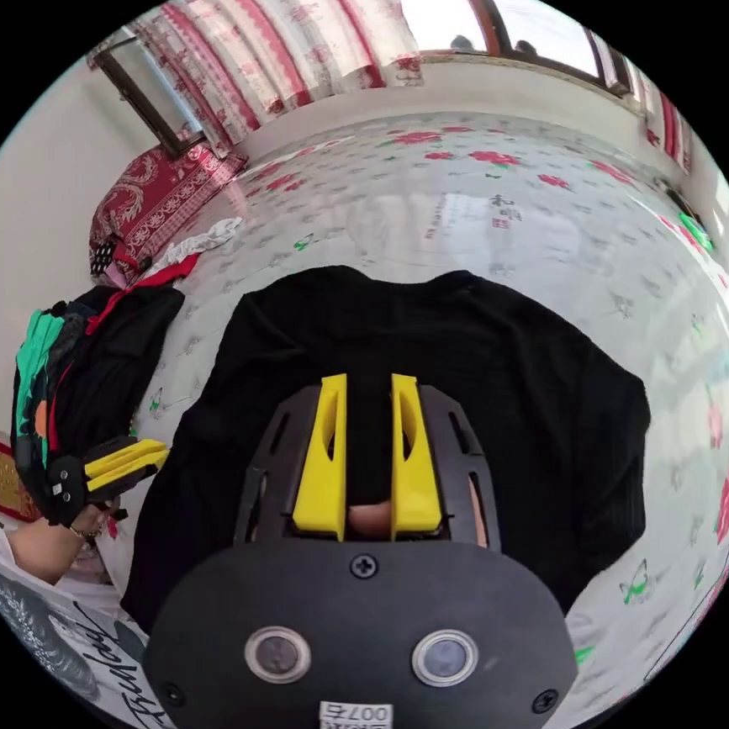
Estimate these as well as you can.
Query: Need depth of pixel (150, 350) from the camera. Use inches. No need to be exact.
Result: 19 in
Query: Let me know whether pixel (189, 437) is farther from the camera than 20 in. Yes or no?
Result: No
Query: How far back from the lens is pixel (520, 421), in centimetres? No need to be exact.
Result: 22 cm
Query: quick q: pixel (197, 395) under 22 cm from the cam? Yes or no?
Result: No
